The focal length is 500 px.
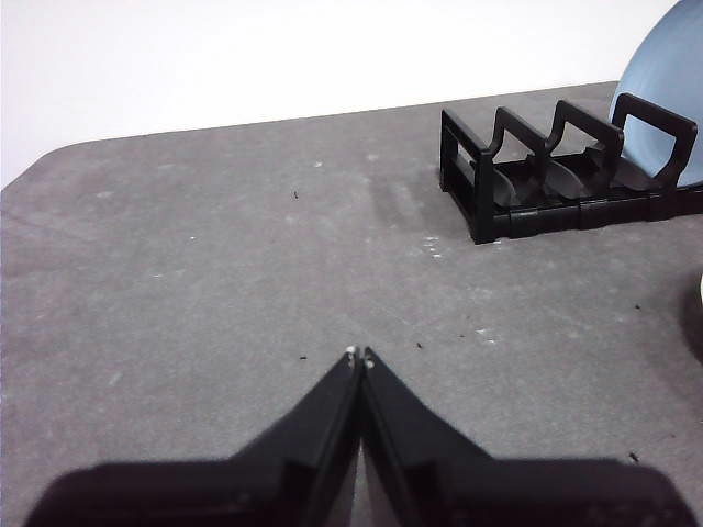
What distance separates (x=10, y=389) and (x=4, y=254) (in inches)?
7.66

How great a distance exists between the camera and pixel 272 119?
73.3 cm

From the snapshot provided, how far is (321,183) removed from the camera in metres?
0.527

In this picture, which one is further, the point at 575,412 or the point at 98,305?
the point at 98,305

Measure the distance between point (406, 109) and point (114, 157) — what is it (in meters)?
0.402

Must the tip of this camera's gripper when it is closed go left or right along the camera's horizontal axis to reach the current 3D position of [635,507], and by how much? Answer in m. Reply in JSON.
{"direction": "right", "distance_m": 0.029}

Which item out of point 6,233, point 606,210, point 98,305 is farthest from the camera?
point 6,233

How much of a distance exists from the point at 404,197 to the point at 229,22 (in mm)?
377

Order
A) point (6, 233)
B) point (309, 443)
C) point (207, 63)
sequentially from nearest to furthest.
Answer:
point (309, 443), point (6, 233), point (207, 63)

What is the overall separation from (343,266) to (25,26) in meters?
0.561

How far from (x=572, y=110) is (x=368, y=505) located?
1.239 ft

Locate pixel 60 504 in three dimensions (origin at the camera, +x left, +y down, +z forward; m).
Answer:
(0.031, 0.025, 0.052)

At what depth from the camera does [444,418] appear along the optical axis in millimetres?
262

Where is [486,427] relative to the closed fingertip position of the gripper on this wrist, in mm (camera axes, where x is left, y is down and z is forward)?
(-65, 57, 123)

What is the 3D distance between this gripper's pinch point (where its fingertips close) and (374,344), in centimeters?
18.2

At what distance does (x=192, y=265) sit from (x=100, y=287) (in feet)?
0.228

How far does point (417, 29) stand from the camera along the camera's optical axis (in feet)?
2.301

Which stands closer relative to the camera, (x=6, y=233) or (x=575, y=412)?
(x=575, y=412)

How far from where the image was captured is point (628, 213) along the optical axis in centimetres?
41.1

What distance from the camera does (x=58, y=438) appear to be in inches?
10.56

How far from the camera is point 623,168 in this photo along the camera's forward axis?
17.48 inches

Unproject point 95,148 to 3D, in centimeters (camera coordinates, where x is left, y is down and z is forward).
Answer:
(35.9, -15.7, 68.1)

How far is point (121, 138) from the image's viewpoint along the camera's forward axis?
27.76 inches

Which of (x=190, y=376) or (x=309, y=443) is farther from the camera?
(x=190, y=376)

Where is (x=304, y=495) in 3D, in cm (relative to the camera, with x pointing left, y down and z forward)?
(0.7, 3.1, 6.7)

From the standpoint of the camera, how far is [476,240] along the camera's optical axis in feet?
1.322

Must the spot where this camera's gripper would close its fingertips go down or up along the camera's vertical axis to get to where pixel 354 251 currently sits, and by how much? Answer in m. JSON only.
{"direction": "up", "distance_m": 0.037}
